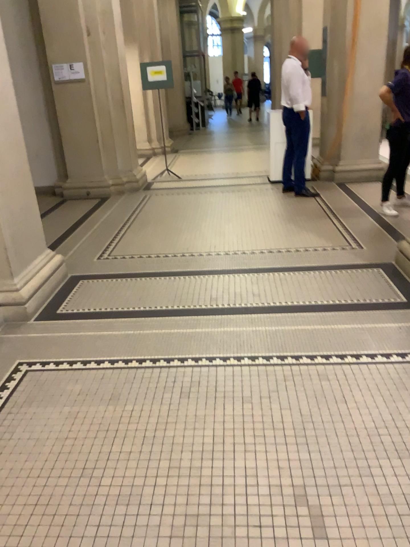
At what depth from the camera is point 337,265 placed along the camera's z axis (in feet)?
11.8

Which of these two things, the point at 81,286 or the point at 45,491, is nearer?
the point at 45,491

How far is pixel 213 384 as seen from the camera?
2.30 metres

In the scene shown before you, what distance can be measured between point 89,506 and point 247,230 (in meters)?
3.16

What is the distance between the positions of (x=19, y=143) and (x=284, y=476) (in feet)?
9.02

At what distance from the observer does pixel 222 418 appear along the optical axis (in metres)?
2.08

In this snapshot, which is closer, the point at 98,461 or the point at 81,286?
the point at 98,461

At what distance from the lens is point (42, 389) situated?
7.76 feet

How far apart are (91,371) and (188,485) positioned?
95cm

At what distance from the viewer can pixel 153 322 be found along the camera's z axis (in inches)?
116

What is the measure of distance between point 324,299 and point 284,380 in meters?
0.97

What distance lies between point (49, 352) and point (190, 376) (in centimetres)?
90

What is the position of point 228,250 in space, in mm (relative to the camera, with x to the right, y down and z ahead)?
(216, -155, 4027)

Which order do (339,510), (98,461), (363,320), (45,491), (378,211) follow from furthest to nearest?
1. (378,211)
2. (363,320)
3. (98,461)
4. (45,491)
5. (339,510)

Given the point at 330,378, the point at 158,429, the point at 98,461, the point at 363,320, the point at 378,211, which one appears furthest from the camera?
the point at 378,211

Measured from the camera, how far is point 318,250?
3.89m

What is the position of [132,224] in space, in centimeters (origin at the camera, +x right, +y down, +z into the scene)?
(-76, -46, 483)

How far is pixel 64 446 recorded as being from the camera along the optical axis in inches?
77.9

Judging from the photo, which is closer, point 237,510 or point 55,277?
point 237,510

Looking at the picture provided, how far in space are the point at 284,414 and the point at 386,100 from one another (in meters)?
3.84

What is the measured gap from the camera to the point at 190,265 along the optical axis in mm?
3781

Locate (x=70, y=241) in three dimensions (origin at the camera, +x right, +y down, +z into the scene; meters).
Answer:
(-1.30, -0.25, 4.43)

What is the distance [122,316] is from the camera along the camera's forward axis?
305cm
